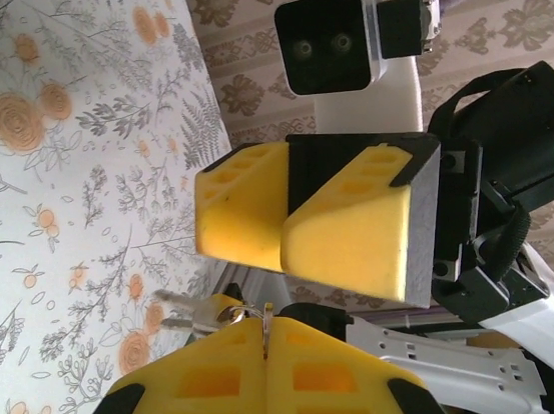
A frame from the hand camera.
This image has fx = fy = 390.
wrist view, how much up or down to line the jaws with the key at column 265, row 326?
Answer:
0.9 cm up.
